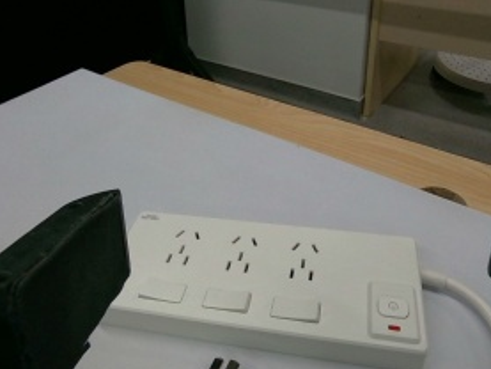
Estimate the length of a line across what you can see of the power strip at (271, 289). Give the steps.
Actual size ≈ 8.7 cm
Edges: (263, 348), (281, 225)
Size in the image = √((281 − 263)² + (348 − 225)²) = 124 px
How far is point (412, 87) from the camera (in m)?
1.800
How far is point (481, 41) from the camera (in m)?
1.230
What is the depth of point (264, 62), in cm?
174.5
